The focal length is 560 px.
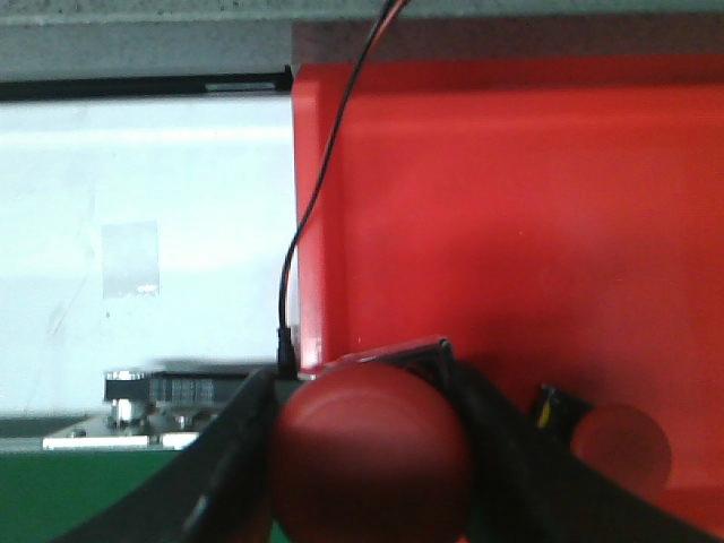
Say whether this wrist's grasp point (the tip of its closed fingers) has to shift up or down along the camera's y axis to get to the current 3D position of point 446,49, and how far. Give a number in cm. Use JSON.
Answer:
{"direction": "up", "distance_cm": 12.4}

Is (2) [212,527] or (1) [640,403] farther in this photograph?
(1) [640,403]

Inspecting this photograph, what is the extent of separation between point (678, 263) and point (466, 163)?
0.409 ft

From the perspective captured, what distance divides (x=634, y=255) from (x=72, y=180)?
0.310m

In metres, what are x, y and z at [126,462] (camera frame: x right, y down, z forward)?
(-0.092, 0.081, 0.223)

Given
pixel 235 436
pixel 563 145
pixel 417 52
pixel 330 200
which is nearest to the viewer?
pixel 235 436

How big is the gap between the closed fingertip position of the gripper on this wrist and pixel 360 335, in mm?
181

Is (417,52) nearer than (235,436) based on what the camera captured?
No

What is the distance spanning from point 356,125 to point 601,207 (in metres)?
0.142

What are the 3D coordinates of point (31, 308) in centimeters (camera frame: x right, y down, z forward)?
(-17.6, 2.7, 30.2)

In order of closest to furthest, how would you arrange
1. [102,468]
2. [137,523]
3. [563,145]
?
[137,523] < [102,468] < [563,145]

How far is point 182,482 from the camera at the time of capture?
7.4 centimetres

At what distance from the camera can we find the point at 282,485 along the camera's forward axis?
3.41 inches

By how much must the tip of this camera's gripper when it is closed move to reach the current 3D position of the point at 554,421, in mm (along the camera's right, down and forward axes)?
(84, 40, 132)

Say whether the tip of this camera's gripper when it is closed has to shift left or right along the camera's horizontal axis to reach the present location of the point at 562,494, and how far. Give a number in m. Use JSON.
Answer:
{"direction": "right", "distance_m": 0.022}

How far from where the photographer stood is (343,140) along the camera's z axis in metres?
0.310

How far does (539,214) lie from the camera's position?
1.003ft

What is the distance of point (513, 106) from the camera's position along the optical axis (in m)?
0.312

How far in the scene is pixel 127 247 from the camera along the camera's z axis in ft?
1.008

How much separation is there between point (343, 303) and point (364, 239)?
1.50 inches

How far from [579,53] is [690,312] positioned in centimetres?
15.0

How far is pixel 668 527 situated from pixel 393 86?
0.271 meters

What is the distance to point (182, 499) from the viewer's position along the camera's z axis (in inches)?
2.76

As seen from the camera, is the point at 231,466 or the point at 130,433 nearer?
the point at 231,466

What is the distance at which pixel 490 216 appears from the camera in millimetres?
306

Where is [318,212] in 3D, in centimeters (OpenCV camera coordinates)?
(-2.0, -2.3, 27.8)

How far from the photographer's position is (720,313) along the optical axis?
11.73 inches
